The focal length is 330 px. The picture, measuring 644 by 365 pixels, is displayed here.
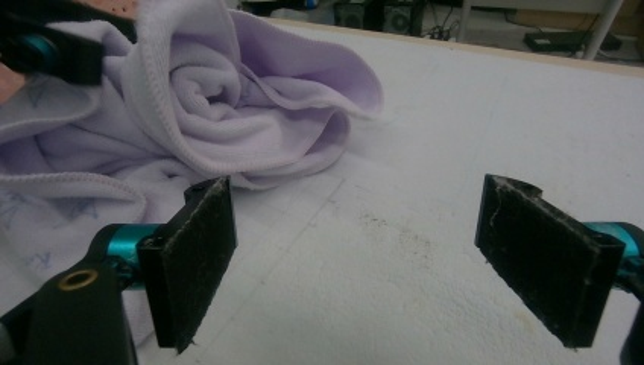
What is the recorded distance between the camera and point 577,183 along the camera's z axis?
221 millimetres

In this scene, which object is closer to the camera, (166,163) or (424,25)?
(166,163)

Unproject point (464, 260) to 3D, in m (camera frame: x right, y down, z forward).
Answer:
(0.080, 0.043, 0.183)

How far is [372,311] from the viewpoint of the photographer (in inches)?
6.54

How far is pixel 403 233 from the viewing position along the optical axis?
0.200 metres

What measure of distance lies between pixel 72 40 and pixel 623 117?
0.387m

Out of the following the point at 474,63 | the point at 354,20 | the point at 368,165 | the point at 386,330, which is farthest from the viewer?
the point at 354,20

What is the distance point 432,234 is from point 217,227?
0.145 metres

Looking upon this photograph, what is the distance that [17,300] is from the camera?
0.182 metres

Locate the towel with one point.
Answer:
(228, 99)

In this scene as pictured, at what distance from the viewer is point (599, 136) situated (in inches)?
10.11

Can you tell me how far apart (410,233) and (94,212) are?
0.182 metres

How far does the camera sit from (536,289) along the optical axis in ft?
0.253

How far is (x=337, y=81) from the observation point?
0.258 metres

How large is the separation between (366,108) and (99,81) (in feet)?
0.576

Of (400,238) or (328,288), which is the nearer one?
(328,288)

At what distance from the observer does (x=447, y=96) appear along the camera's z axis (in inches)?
12.33

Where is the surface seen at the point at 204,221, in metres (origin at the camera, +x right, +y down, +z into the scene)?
(-0.029, 0.009, 0.082)
